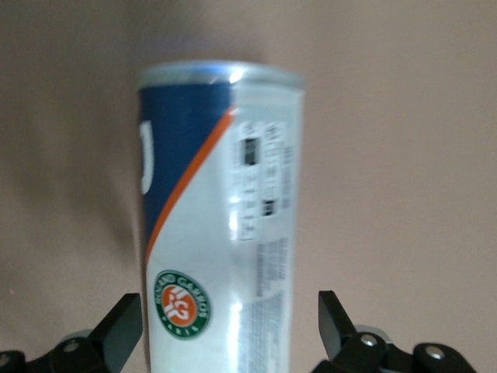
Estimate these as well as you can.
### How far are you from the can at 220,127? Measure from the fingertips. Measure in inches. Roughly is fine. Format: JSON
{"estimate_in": 4}

